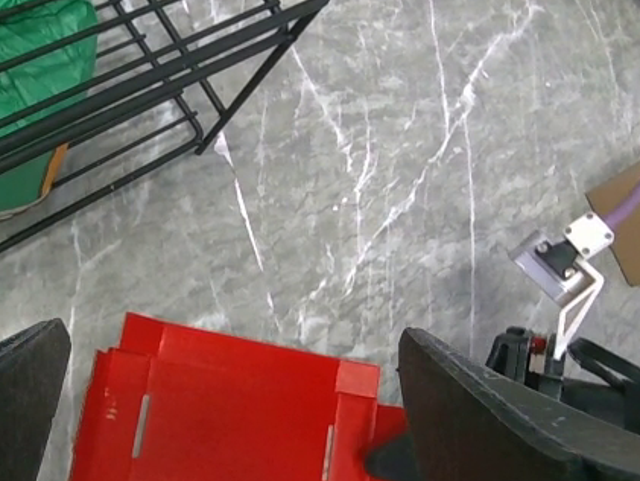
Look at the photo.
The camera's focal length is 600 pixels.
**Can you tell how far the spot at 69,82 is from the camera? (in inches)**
Approx. 9 in.

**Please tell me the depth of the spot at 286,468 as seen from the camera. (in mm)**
Approx. 360 mm.

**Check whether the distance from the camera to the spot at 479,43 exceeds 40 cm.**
Yes.

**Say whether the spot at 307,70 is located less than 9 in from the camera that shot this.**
No.

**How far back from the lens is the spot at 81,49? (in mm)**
Approx. 229 mm.

